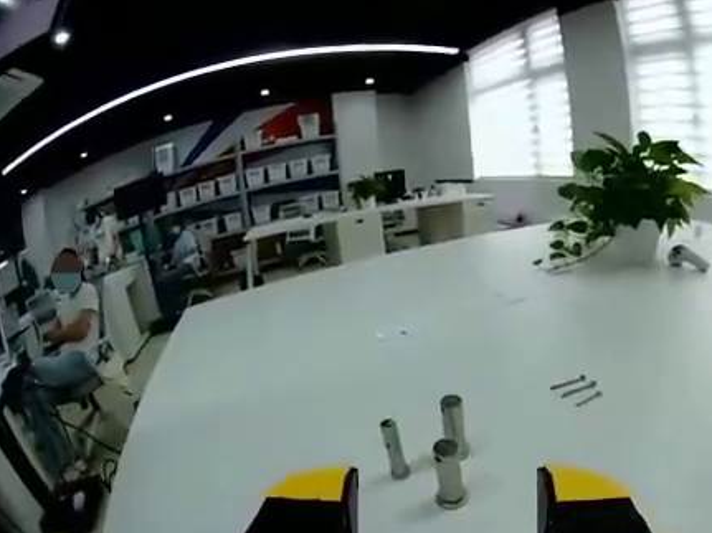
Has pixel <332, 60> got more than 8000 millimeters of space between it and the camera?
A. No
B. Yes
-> A
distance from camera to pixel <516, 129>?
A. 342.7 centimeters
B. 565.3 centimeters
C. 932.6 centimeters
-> A
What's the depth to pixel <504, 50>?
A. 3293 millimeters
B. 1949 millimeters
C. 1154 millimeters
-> A
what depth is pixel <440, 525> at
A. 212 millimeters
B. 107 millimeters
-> A
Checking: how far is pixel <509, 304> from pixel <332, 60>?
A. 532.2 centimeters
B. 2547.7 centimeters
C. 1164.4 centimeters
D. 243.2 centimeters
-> A
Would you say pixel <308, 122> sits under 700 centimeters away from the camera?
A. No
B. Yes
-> B
